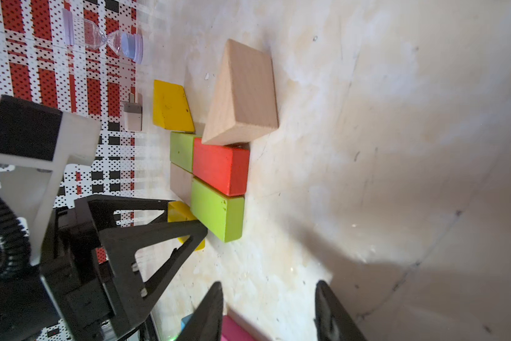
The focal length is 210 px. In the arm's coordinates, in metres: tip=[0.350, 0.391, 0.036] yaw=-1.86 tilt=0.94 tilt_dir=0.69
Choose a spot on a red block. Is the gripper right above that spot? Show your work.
Red block: at (221, 163)
Going straight down, the gripper lands at: (300, 279)
Error right in the image ≈ -0.054 m
Error up in the image ≈ 0.060 m
Image right, in the arm's axes = (cos(yaw), sin(yaw)) = (cos(-1.86), sin(-1.86)) = (-0.285, -0.958)
Image up, in the arm's axes = (-sin(yaw), cos(yaw)) = (0.958, -0.285)
Move = error right * image right + error up * image up = -0.054 * (-0.285, -0.958) + 0.060 * (0.958, -0.285) = (0.073, 0.035) m
Goal = tip + move = (0.350, 0.391) + (0.073, 0.035) = (0.423, 0.426) m
Distance to move = sqrt(0.073^2 + 0.035^2) = 0.081 m
Lined up (within 0.02 m)? 0.081 >= 0.02, so no
